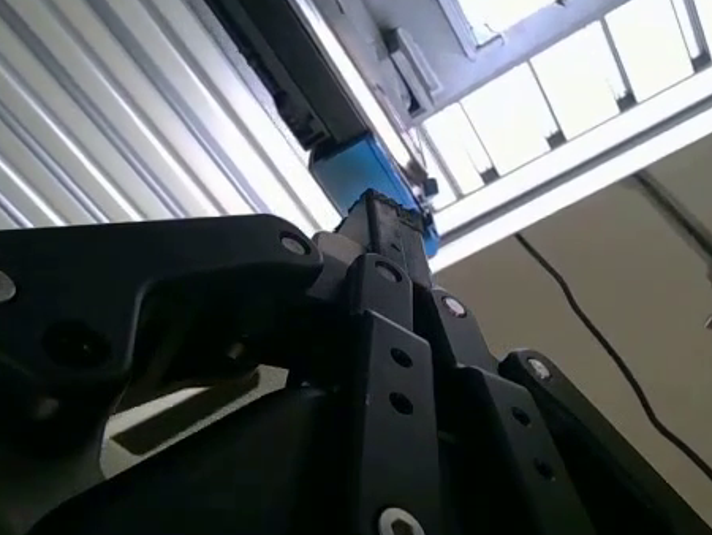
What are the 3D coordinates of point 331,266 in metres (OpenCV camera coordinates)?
(-0.005, 0.000, 0.123)

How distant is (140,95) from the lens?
1.041ft

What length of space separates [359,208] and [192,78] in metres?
0.20

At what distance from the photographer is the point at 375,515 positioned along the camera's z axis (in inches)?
2.58

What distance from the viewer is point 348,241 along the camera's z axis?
0.14 m

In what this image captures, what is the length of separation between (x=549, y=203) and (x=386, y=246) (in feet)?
0.78

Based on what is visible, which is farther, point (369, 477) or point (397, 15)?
point (397, 15)

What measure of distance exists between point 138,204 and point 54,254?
0.28m

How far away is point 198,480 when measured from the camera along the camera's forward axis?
0.07 m

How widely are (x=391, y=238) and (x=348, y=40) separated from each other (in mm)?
64

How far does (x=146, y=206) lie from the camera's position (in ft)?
1.16

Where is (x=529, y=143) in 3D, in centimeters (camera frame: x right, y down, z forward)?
(9.2, -6.6, 33.2)

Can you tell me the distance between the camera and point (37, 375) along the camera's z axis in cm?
6.6

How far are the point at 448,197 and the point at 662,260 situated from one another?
0.99 m

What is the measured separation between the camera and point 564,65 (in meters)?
0.31

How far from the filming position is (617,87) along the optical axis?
0.32 metres

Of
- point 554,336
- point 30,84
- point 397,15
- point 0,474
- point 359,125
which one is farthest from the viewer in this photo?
point 554,336

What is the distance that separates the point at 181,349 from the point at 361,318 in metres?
0.03

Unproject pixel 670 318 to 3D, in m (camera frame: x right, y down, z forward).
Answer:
(0.633, 0.103, 1.257)

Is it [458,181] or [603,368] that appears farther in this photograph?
[603,368]

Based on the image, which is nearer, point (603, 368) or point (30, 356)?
point (30, 356)

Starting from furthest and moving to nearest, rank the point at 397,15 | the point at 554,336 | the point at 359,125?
the point at 554,336, the point at 397,15, the point at 359,125

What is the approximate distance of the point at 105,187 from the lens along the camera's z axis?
0.35 meters
